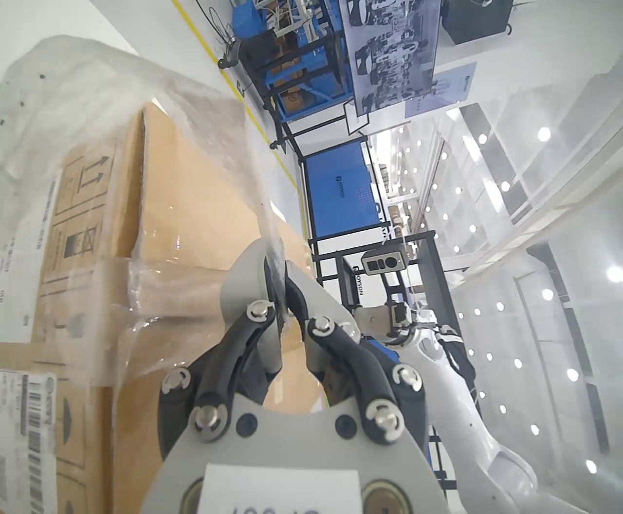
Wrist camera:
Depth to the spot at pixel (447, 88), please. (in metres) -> About 2.936m.
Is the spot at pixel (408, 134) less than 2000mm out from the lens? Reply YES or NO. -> NO.
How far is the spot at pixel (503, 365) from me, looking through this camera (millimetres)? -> About 4557mm.
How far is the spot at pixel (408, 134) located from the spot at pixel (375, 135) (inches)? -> About 43.4in.
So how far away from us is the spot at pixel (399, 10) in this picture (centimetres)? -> About 173.0cm.
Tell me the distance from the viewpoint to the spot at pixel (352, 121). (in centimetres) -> About 289.5cm.
